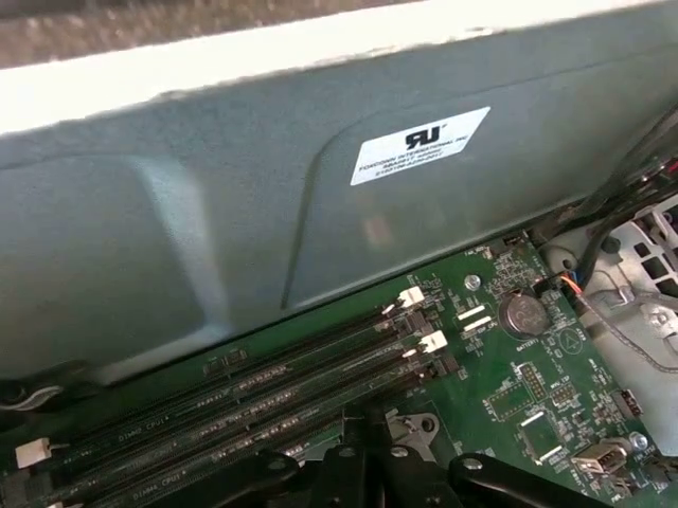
Prompt: hey which is further back, point 60,206 or point 540,275
Response: Point 540,275.

Prompt: Given the grey case wall @ 213,212 and point 473,209, return the one farther from the camera.
Response: Point 473,209.

Prompt: How far into the scene is point 470,213, counting from the camera? Measure in centimetres.
Response: 16.0 cm.

Prompt: Where along the depth axis is point 507,407, counting from the camera? Measure in centimetres.
Response: 18.2 cm.

Prompt: Checking: how far is point 661,158 from my camera right now? Measure in centimetres.
Response: 20.9 cm.

Prompt: Find the distance between point 470,213 and point 661,158. Measure in centimetres.
Response: 12.7 cm.

Prompt: Camera-to-point 475,291 range? Measure in centimetres.
Response: 20.1 cm.

